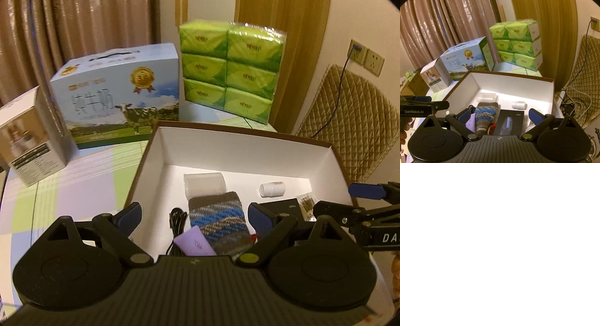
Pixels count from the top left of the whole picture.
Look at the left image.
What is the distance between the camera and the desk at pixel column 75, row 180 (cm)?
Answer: 35.2
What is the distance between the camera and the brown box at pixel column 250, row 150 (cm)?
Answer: 33.3
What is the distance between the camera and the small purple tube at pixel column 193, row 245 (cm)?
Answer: 25.7
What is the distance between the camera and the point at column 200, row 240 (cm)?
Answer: 26.4
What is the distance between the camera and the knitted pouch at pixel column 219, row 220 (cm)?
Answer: 28.0
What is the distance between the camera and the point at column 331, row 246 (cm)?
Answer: 5.5
